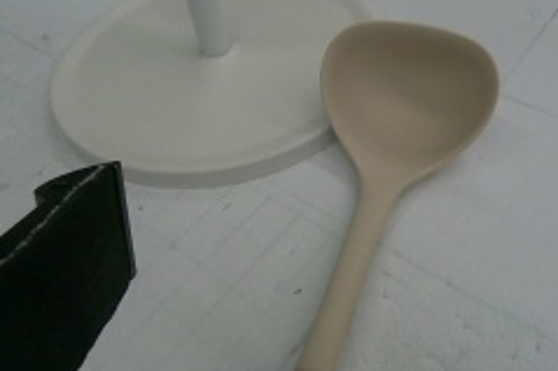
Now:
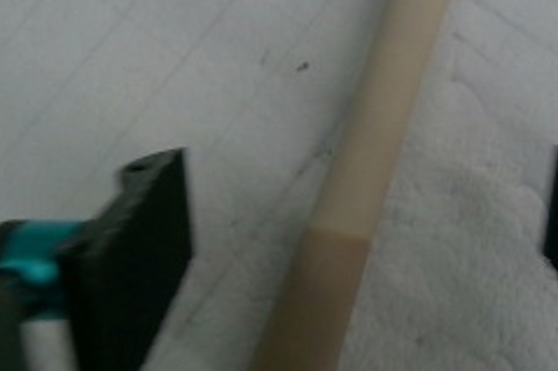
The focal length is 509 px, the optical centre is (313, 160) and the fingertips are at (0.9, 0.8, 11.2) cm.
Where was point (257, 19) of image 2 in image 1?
[273, 267]
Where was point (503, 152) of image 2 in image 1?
[415, 337]
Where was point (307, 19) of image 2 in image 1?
[301, 266]
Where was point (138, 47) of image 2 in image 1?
[206, 282]
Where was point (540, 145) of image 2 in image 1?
[438, 333]
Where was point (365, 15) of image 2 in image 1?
[333, 262]
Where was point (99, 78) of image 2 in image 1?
[182, 299]
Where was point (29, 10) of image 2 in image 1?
[150, 263]
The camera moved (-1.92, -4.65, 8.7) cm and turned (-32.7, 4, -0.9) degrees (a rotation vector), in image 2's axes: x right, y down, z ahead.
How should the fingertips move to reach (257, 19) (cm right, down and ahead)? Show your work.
In image 1: (273, 267)
Lens distortion: small
Without the rotation = (273, 267) rotated by (32.7, -4, 0.9) degrees = (234, -35)
Parallax in y = -35 - 19 = -54 px
Pixels from centre = -35 - 160 = -195 px
Depth = (focal length * move down - pixels from centre * move ahead) / parallax = (509 * (-4.65) - (-195) * 8.7) / (-54) = (-2366.85 - (-1696.5)) / (-54) = -670.35 / (-54) = 12.4 cm
Right of the camera = (x - centre x) * depth / focal length = (257 - 313) * 12.4 / 509 = -1.4 cm
Down from the camera = (y - centre y) * depth / focal length = (19 - 160) * 12.4 / 509 = -3.4 cm
From the fingertips = (right, down, depth) - fingertips = (-1.4, -3.4, 12.4) - (0.9, 0.8, 11.2) = (-2.3, -4.2, 1.2) cm
Between the fingers? no
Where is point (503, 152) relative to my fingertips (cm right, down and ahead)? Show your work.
In image 1: (415, 337)
Lens distortion: small
Without the rotation = (415, 337) rotated by (32.7, -4, 0.9) degrees = (375, 38)
Parallax in x = 375 - 503 = -128 px
Pixels from centre = 375 - 313 = 62 px
Depth = (focal length * move right - pixels from centre * move ahead) / parallax = (509 * (-1.92) - 62 * 8.7) / (-128) = (-977.28 - 539.4) / (-128) = -1516.68 / (-128) = 11.8 cm
Right of the camera = (x - centre x) * depth / focal length = (503 - 313) * 11.8 / 509 = 4.4 cm
Down from the camera = (y - centre y) * depth / focal length = (152 - 160) * 11.8 / 509 = -0.2 cm
From the fingertips = (right, down, depth) - fingertips = (4.4, -0.2, 11.8) - (0.9, 0.8, 11.2) = (3.5, -1.0, 0.6) cm
Between the fingers? maybe
